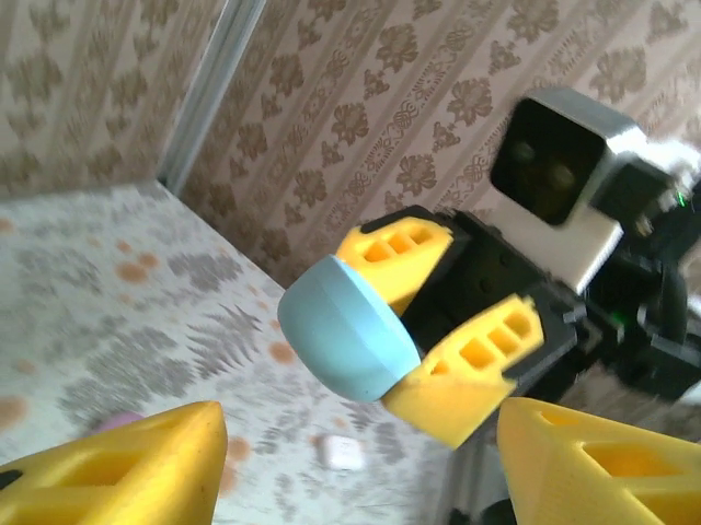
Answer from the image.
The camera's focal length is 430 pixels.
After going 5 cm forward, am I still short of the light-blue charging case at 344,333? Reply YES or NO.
NO
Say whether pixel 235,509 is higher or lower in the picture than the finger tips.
In the picture, pixel 235,509 appears lower than the finger tips.
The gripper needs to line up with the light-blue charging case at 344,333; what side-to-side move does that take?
From here, 0.4 cm left.
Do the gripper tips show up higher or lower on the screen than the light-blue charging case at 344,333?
In the 2D image, the gripper tips appear lower than the light-blue charging case at 344,333.
